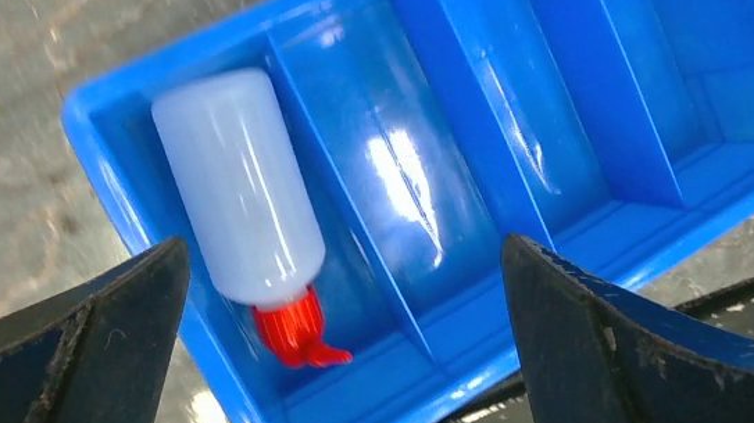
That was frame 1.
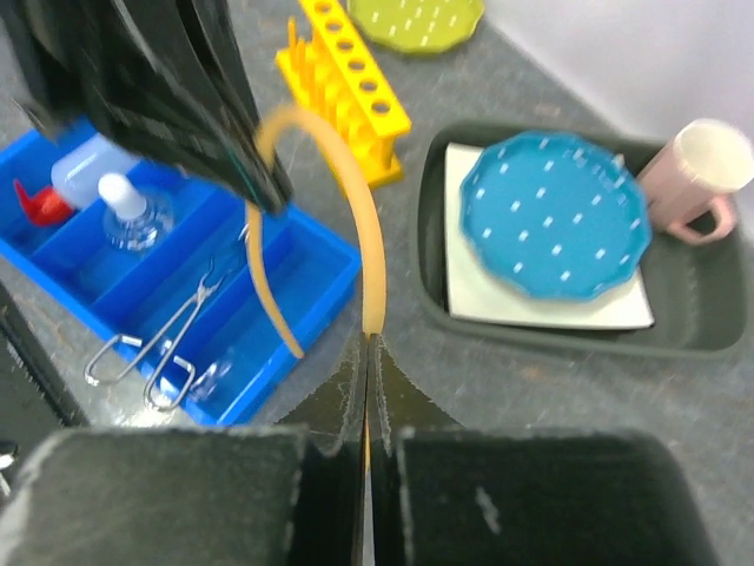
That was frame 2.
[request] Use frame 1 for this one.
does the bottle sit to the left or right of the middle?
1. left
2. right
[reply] 1. left
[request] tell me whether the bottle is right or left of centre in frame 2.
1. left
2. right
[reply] 1. left
